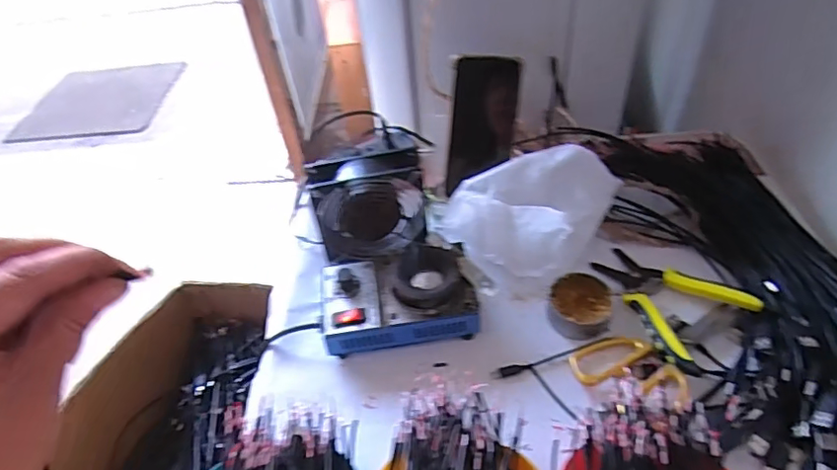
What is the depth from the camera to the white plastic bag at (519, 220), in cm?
59.7
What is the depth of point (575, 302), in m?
0.539
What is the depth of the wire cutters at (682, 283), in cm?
54.3
